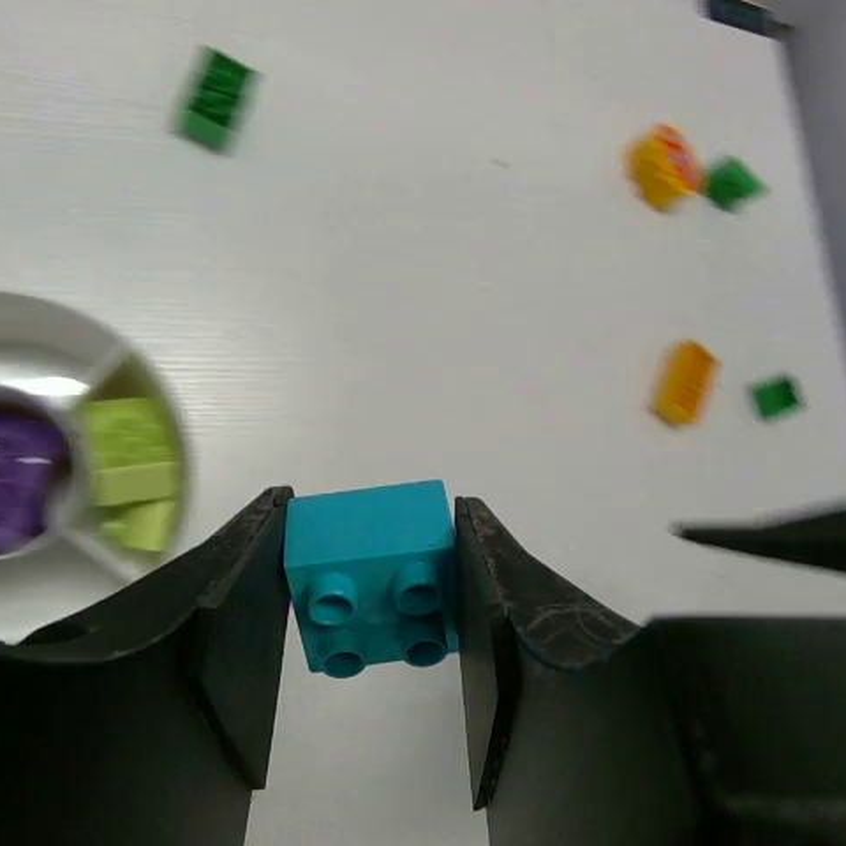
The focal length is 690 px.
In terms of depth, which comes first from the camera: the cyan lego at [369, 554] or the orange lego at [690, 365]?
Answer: cyan lego
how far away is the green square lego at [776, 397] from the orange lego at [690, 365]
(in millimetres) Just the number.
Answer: 106
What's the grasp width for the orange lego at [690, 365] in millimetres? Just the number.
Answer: 40
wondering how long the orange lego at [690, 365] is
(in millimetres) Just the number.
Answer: 69
